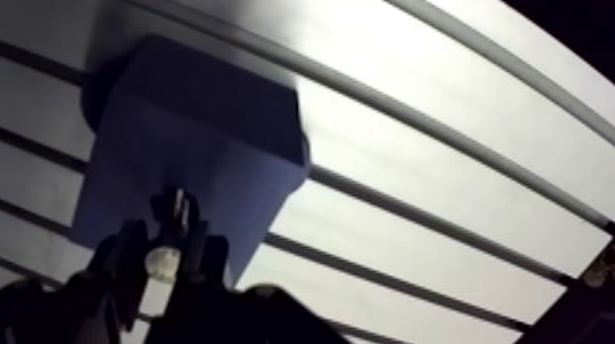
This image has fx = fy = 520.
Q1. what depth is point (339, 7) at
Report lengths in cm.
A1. 22.6 cm

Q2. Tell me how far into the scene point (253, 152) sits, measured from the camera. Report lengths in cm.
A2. 18.3 cm

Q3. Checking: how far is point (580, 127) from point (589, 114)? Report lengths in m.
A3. 0.013 m

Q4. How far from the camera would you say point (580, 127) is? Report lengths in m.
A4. 0.263 m

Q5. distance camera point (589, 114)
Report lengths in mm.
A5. 266 mm

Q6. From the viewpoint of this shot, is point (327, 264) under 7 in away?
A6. no

